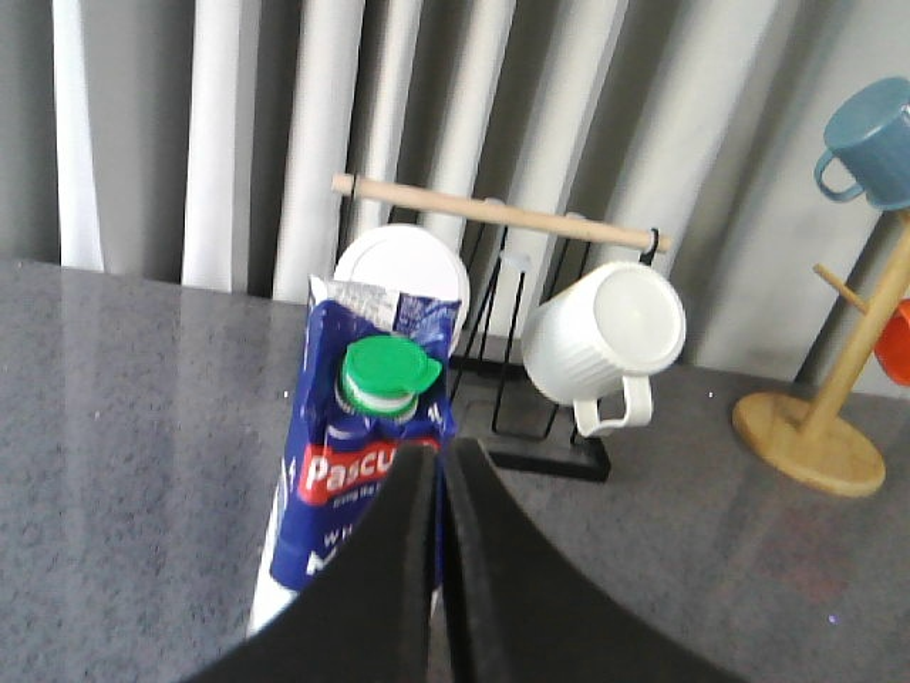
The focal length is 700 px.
**To push the wooden mug tree near (798, 434) closer to the cup near (595, 342), which way in the camera image should the gripper shove it, left or right?**
Left

**With a barrier placed midway between the cup near (595, 342) and the blue mug near (868, 134), which side of it in the image, left or right, would the arm reach to grab the cup near (595, 342)?**
Left

**Should the operator aim the camera further left or right to frame the blue mug near (868, 134) in the middle?**
Right

